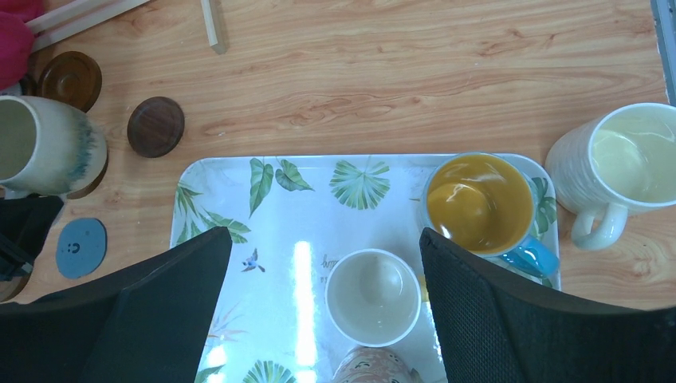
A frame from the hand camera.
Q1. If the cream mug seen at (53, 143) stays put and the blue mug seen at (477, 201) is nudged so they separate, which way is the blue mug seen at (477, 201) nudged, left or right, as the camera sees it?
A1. Right.

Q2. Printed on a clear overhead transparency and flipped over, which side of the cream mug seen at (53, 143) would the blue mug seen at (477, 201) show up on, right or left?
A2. Left.

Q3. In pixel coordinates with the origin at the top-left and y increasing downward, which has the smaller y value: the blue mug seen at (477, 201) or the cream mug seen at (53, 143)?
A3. The cream mug.

